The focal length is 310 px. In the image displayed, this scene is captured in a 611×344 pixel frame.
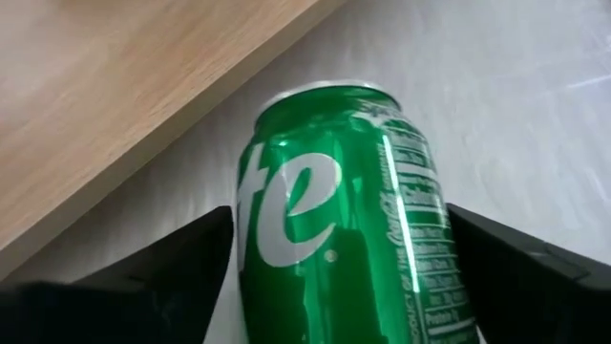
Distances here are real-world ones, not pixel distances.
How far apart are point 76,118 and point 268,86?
86mm

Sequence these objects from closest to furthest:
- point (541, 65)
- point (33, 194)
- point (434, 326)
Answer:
point (434, 326) → point (33, 194) → point (541, 65)

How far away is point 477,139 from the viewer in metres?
0.145

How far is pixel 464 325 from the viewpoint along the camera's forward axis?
0.072 metres

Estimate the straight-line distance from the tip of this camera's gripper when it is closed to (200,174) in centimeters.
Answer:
7.2

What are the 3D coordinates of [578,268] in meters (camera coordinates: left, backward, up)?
(-0.059, -0.066, -0.021)

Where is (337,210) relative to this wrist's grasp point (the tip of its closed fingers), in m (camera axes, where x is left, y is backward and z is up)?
(0.003, 0.038, 0.010)

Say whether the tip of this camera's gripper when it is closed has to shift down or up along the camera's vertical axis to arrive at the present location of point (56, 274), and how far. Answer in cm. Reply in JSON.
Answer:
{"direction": "down", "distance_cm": 2.6}

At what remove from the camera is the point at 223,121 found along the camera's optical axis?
0.504ft

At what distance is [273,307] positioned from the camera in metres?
0.069

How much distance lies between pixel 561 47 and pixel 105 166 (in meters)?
0.216

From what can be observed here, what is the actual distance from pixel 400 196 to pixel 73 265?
0.142m

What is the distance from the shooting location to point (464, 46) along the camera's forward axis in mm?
163

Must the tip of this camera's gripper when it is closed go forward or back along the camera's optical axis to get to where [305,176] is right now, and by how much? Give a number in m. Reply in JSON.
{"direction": "back", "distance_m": 0.034}

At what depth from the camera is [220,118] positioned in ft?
0.507

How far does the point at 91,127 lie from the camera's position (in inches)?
3.90

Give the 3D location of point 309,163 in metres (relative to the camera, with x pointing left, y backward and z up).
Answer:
(-0.001, -0.076, 0.002)

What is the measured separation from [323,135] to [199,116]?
0.173ft

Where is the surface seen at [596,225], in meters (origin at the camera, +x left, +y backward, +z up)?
(-0.124, -0.130, -0.022)

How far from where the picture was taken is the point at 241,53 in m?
0.108

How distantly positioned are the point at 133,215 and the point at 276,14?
10.7cm

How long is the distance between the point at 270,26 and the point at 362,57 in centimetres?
6.9

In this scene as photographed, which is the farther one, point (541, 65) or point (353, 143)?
point (541, 65)

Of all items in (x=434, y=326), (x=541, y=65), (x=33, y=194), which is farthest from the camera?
(x=541, y=65)

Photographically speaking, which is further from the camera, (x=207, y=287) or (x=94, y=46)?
(x=94, y=46)

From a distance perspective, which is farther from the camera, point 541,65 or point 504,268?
point 541,65

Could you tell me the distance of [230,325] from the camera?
0.408ft
